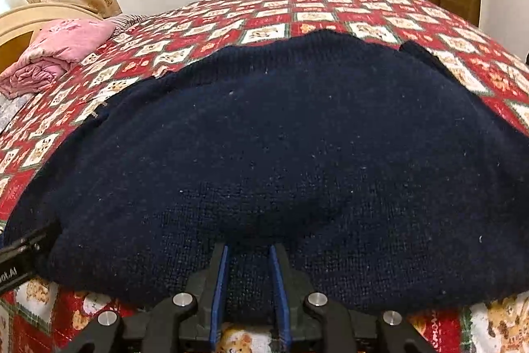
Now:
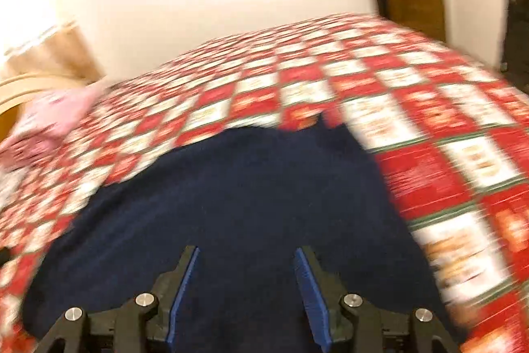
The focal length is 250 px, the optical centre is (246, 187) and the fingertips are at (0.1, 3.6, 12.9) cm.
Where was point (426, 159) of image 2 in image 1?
[500, 109]
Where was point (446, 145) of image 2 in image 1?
[511, 105]
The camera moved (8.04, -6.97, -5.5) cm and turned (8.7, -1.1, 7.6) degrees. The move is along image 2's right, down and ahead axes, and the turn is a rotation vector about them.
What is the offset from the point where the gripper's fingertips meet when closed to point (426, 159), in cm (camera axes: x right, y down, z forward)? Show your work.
In image 1: (500, 109)
Lens distortion: too large to triangulate
Depth ≈ 22.0 cm
Right of the camera ≈ 19.7 cm
Down from the camera ≈ -3.0 cm
From the fingertips = (right, down, depth) − fingertips = (19.7, -3.0, 22.0) − (0.1, 3.6, 12.9) = (19.6, -6.6, 9.1) cm
Between the fingers? no
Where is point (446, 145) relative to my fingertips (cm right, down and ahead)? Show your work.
In image 1: (511, 105)
Lens distortion: too large to triangulate
Depth ≈ 22.1 cm
Right of the camera ≈ 23.4 cm
Down from the camera ≈ -4.9 cm
From the fingertips = (right, down, depth) − fingertips = (23.4, -4.9, 22.1) − (0.1, 3.6, 12.9) = (23.3, -8.5, 9.2) cm
Between the fingers? no
